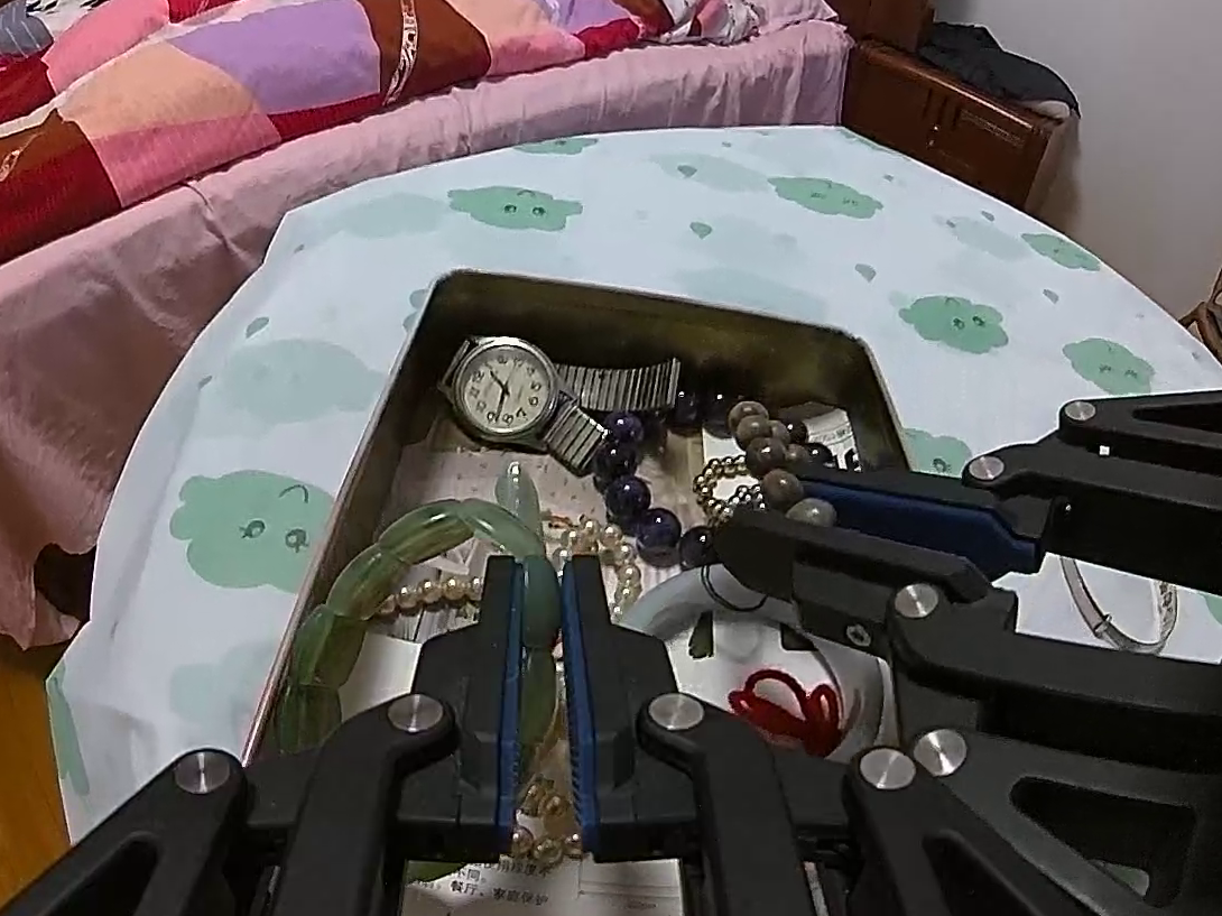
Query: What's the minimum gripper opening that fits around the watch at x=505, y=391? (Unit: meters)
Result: 0.033 meters
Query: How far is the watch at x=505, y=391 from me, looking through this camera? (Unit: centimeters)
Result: 23.1 centimeters
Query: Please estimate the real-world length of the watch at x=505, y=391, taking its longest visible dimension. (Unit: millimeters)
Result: 57 millimeters
